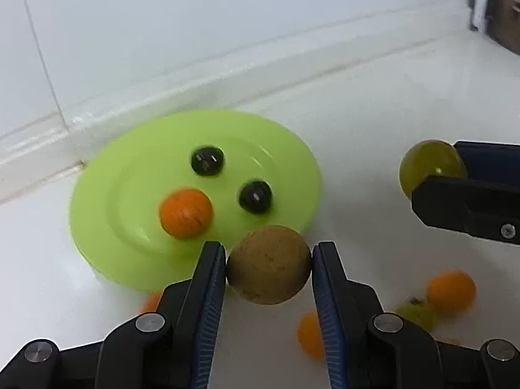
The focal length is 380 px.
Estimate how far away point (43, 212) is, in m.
0.317
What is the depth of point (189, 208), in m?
0.270
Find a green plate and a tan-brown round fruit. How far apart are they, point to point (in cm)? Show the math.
Green plate: at (144, 182), depth ~ 33.4 cm
Tan-brown round fruit: at (268, 265), depth ~ 11.0 cm
Gap across the image ~ 11.4 cm
Depth gap = 33.4 - 11.0 = 22.4 cm
Straight-line distance = sqrt(gap across the image**2 + depth gap**2) = sqrt(11.4**2 + 22.4**2) = 25.1 cm
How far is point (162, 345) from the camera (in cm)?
7.2
